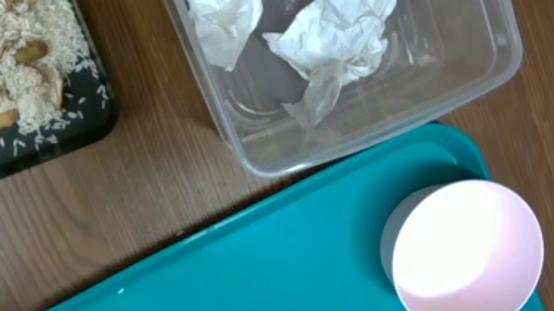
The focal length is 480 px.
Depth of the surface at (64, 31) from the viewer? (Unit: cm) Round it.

33 cm

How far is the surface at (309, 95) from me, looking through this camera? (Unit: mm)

365 mm

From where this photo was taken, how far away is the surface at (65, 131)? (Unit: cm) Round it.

34 cm

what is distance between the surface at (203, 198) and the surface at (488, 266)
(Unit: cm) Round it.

24 cm

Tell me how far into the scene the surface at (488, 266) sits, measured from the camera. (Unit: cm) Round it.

42 cm

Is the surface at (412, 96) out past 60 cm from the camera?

no

